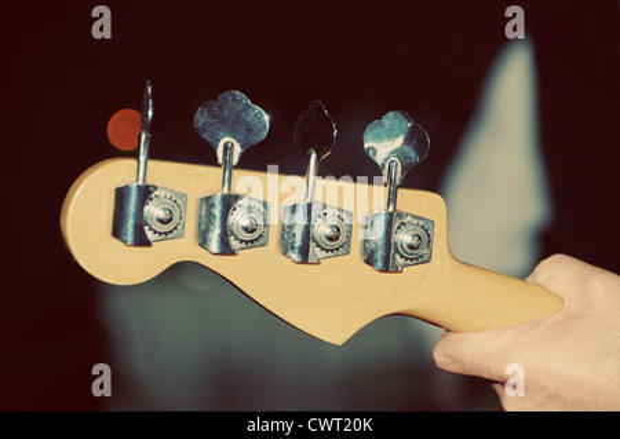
In the real world, how wide is the bass guitar headstock seen at x=292, y=229 in inches?
4.0 inches
Please determine how far apart the bass guitar headstock seen at x=292, y=229 and the wooden headstock seen at x=296, y=282 are. Measure in inches.
1.3 inches
Determine the length of the bass guitar headstock seen at x=292, y=229. Measure in inches.
9.6 inches
How far away from the viewer does the wooden headstock seen at x=296, y=282 sit in inches?
13.9 inches
Give me the longest visible dimension of the wooden headstock seen at x=296, y=282. Measure in inches.
10.0 inches
